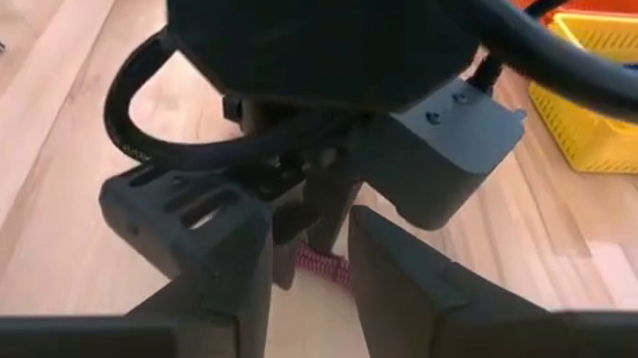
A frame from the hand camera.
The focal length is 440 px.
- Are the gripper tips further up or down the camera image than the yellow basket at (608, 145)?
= down
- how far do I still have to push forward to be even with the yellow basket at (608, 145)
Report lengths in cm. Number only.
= 18.1
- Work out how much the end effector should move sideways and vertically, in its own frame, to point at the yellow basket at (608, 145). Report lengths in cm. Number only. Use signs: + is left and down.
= (-21.7, 4.5)
